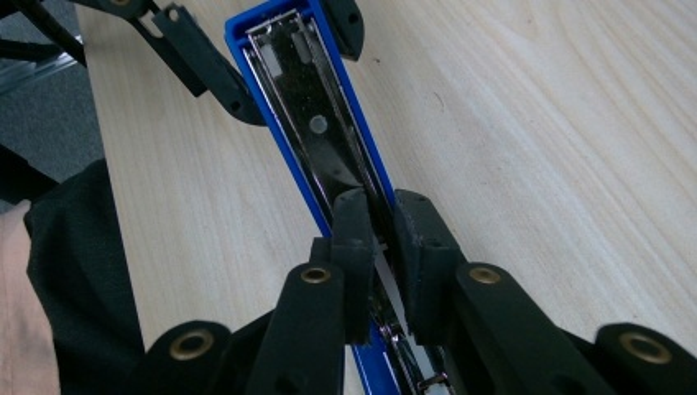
Query: Can you measure point (543,74) to point (492,180) in inches?
Result: 2.5
Query: Can you measure point (554,51) to point (660,326) in inches?
Result: 5.2
Query: Can you measure point (186,320) to point (60,282) in inches?
Result: 3.6
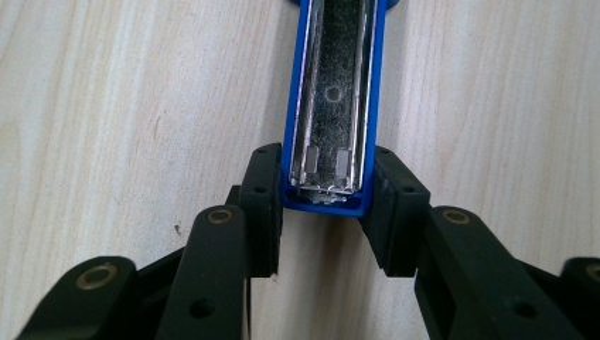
Query: Can you measure point (31,177) to point (99,194) in inches?
Result: 1.1
Query: Can you measure point (109,262) to point (313,16) in inches?
Result: 3.4
Query: Can you measure point (13,194) to point (555,220) in inches?
Result: 8.2
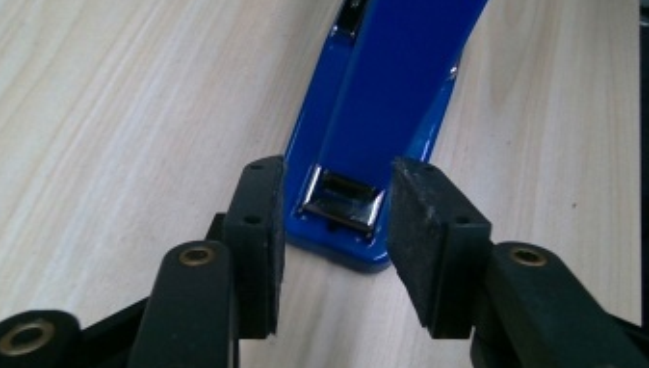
Query: Can you measure point (91,79) to point (588,276) in inches?
Result: 8.2
Query: Can you measure point (426,261) to point (501,361) in inches?
Result: 0.8
Query: Can you measure point (301,180) to point (353,257) in inches?
Result: 1.3
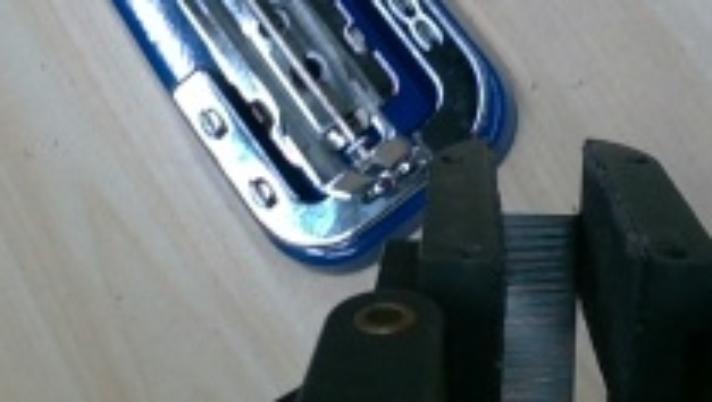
Query: Can you measure point (49,206) to point (73,376) in inches?
Result: 1.5
Query: Can you measure point (584,386) to point (567,192) in inches?
Result: 1.5
Query: Can you measure point (366,195) to point (417,5) in inches?
Result: 1.6
